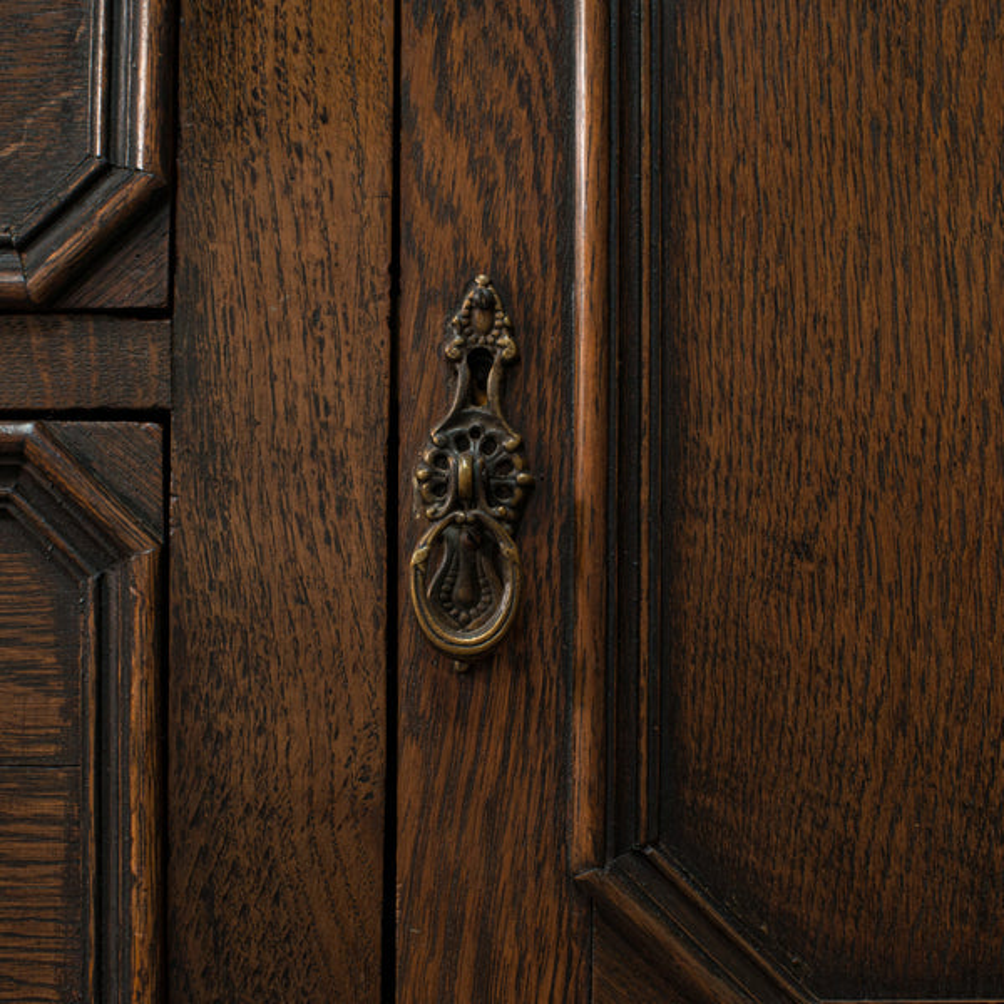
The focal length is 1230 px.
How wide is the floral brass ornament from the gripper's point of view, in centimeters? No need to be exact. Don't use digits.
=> Three centimetres
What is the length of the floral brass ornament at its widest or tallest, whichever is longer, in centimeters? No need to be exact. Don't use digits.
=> Twelve centimetres
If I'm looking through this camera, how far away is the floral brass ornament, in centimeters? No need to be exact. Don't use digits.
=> Thirty-seven centimetres
